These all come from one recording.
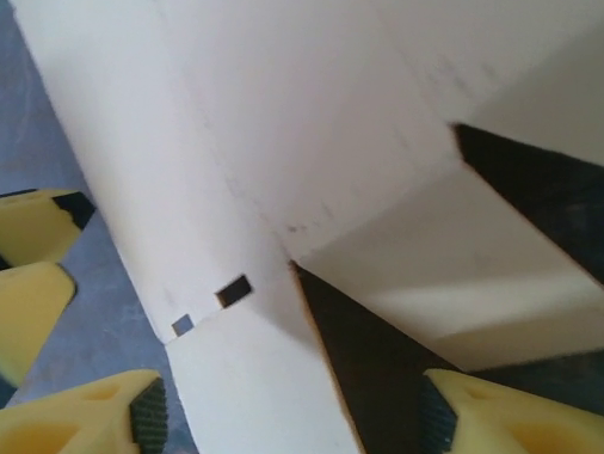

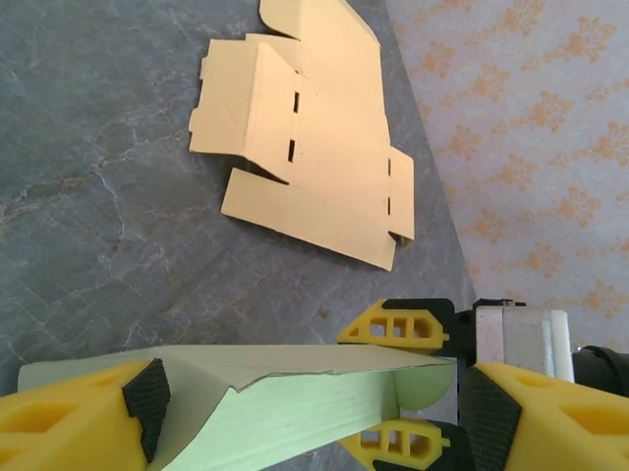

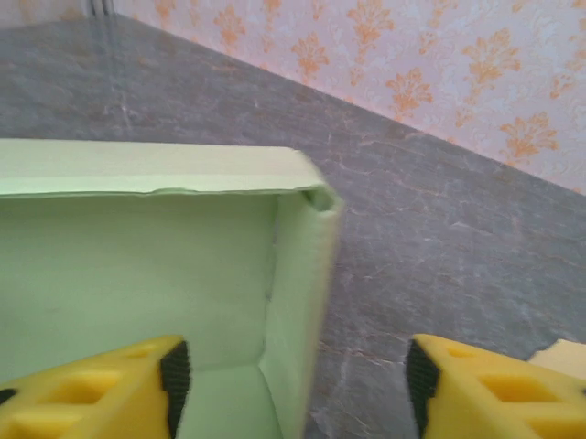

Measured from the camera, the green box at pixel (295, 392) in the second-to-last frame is 0.14 meters away.
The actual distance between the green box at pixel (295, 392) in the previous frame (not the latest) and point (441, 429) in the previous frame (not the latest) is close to 0.09 meters.
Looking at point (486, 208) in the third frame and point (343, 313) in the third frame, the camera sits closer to point (343, 313) in the third frame.
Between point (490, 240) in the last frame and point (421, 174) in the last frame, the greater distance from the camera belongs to point (421, 174) in the last frame.
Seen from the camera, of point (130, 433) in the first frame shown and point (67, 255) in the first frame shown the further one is point (67, 255) in the first frame shown.
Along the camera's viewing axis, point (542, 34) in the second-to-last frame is 0.52 meters out.
